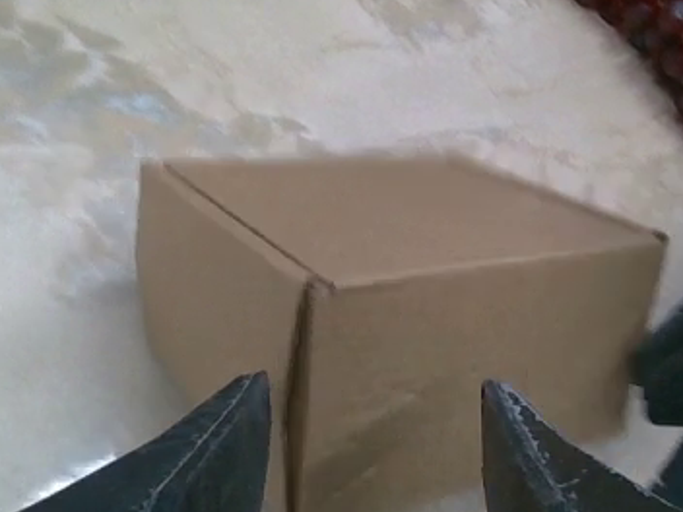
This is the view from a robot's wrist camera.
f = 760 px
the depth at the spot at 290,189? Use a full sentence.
The spot at 290,189 lies at roughly 212 mm from the camera.
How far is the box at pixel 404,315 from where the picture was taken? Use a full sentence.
The distance between the lens and the box at pixel 404,315 is 160 mm.
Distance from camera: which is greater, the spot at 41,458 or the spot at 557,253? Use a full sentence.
When the spot at 41,458 and the spot at 557,253 are compared by camera distance, the farther is the spot at 41,458.
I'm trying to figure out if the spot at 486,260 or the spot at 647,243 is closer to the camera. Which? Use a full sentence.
Between the spot at 486,260 and the spot at 647,243, the one closer to the camera is the spot at 486,260.
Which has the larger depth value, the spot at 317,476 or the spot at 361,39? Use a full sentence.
Between the spot at 317,476 and the spot at 361,39, the object deeper in the scene is the spot at 361,39.
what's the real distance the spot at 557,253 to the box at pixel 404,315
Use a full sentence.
The distance from the spot at 557,253 to the box at pixel 404,315 is 45 mm.
